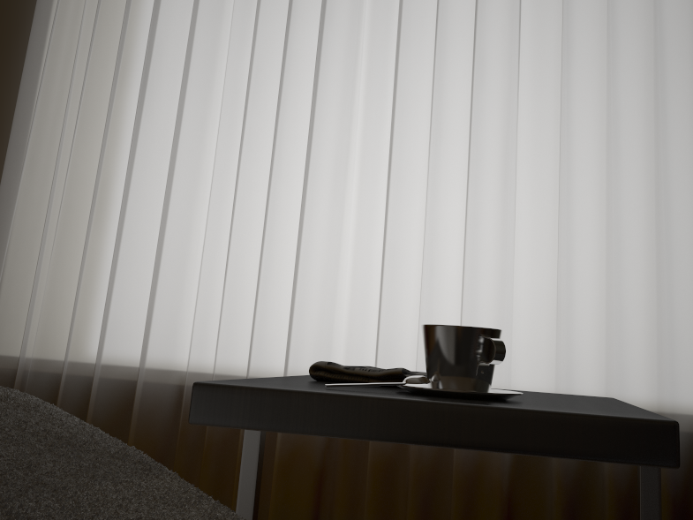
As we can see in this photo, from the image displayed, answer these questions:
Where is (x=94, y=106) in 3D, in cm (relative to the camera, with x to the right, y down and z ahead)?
(-77, -47, 239)

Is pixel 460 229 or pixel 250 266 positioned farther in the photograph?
pixel 250 266

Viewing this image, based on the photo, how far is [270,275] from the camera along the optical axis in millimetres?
2080

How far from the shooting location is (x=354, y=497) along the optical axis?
1955 mm

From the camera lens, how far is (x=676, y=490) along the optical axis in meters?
1.68

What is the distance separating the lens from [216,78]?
7.43 ft

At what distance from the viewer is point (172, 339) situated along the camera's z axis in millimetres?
2167

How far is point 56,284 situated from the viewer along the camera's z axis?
2.32 metres

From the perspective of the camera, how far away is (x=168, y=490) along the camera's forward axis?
64 centimetres

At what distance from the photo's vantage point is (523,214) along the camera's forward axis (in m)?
1.90

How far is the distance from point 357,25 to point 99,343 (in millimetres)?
1128

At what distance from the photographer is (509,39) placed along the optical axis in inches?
76.1

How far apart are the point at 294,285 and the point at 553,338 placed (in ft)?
2.16

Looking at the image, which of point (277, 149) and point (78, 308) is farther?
point (78, 308)

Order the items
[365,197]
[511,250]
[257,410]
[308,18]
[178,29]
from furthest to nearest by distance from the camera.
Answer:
[178,29] > [308,18] > [365,197] > [511,250] > [257,410]

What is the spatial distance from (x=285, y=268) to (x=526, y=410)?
4.46 feet

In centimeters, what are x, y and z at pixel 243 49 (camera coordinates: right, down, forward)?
(-30, -61, 223)

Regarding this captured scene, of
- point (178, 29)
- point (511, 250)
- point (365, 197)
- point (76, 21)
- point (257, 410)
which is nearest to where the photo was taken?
point (257, 410)

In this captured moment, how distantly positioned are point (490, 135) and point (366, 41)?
462mm

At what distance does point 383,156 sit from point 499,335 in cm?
117

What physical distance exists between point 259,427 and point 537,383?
114 cm

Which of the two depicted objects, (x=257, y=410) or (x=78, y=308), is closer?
(x=257, y=410)

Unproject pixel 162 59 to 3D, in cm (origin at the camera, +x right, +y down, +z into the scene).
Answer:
(-56, -60, 232)
